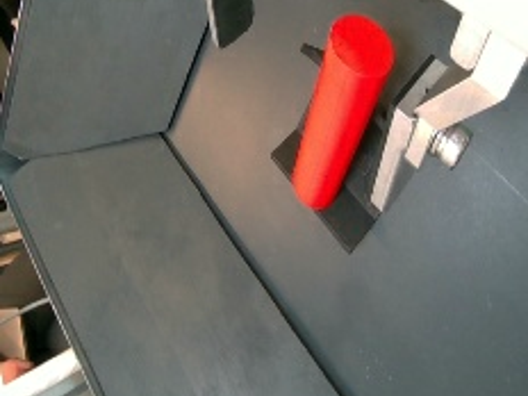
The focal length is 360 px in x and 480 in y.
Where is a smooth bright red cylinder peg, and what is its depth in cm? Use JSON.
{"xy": [358, 55], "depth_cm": 25.6}
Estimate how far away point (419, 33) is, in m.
0.347
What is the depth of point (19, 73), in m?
0.476
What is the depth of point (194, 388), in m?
0.410
